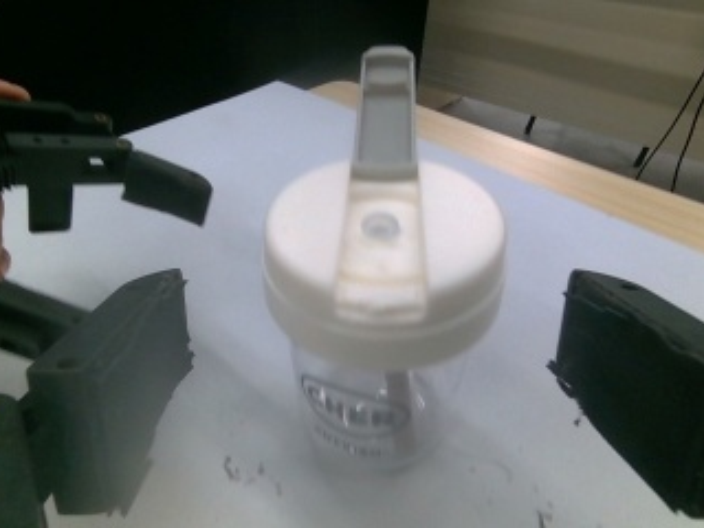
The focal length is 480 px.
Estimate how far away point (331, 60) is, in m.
1.02
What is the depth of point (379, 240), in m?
0.14
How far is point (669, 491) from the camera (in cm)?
7.2
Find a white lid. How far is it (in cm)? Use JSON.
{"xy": [386, 225], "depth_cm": 14.9}
